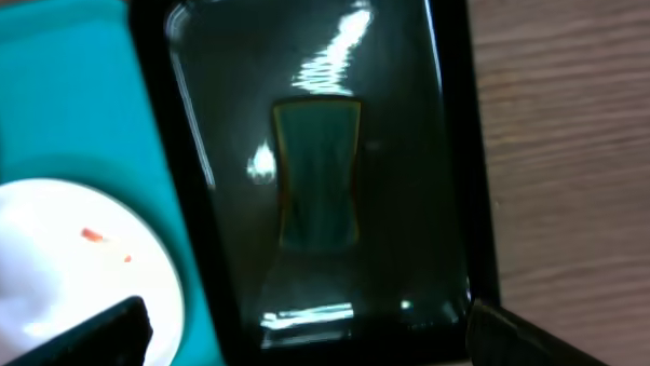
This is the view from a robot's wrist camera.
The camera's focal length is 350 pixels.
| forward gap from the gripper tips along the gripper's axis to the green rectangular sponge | 0.150 m |
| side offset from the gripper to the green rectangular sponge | Right by 0.005 m |
